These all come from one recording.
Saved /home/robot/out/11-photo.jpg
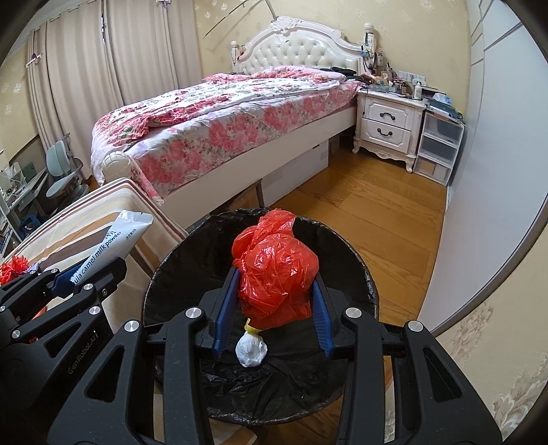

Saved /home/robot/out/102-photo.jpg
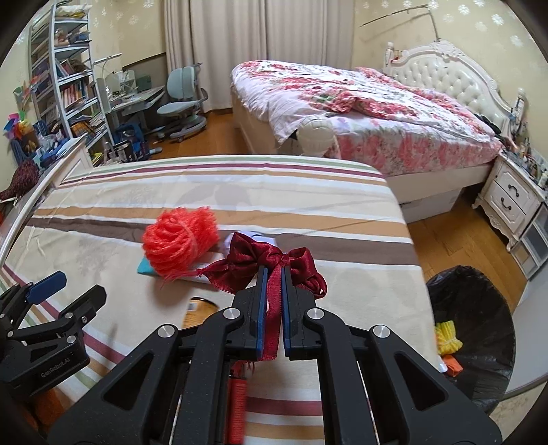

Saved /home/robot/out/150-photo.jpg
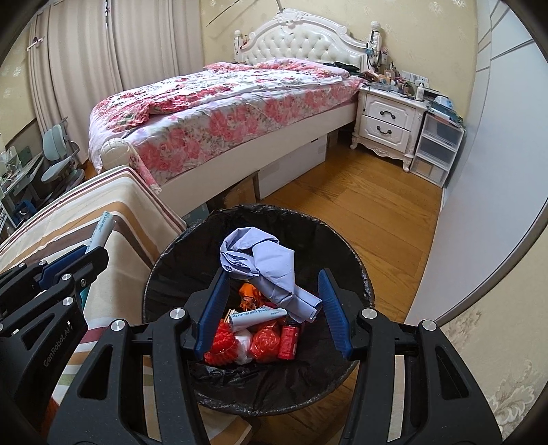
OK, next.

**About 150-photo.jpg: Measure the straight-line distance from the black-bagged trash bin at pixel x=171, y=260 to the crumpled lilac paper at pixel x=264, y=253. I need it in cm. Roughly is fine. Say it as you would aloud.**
twenty centimetres

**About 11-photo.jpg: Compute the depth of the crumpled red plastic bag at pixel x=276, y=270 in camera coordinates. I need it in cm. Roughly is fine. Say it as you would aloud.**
ten centimetres

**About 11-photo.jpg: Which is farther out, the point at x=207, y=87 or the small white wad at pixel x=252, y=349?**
the point at x=207, y=87

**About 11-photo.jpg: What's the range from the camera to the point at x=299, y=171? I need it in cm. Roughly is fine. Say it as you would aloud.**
one hundred twenty-six centimetres

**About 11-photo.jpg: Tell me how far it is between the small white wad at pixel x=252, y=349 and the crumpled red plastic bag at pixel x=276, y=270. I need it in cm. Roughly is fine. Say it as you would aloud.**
twenty-three centimetres

